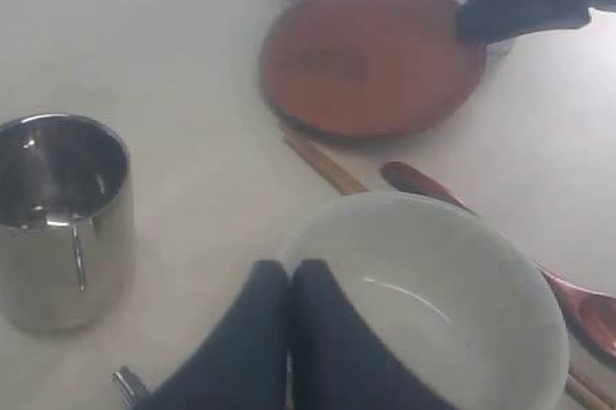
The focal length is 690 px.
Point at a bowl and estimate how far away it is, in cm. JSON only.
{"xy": [436, 285], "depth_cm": 35.3}
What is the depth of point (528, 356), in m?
0.298
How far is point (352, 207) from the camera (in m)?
0.346
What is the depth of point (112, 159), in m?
0.306
